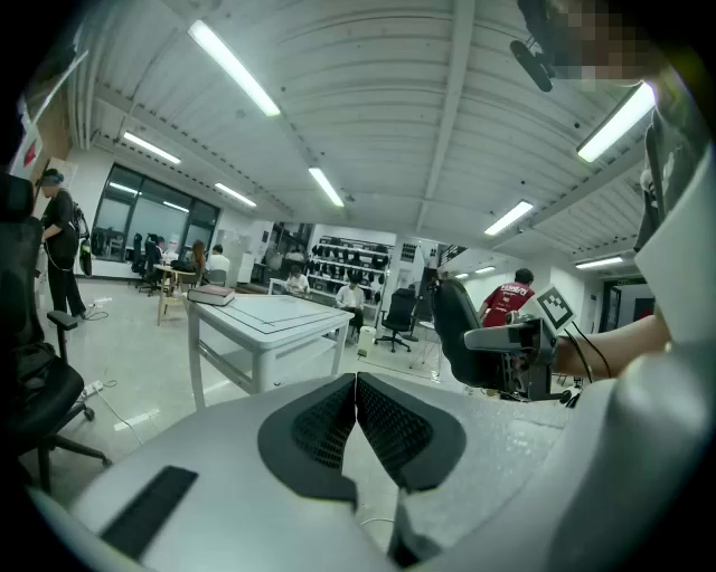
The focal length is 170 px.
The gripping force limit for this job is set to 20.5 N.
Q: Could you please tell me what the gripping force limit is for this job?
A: The gripping force limit is 20.5 N.
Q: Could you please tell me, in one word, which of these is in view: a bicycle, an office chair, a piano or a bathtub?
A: Chair
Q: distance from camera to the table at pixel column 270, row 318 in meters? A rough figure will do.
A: 0.6
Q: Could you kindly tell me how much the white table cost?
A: Sorry, the photo can't show that.
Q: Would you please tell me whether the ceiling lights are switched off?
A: No, the ceiling lights are switched on.
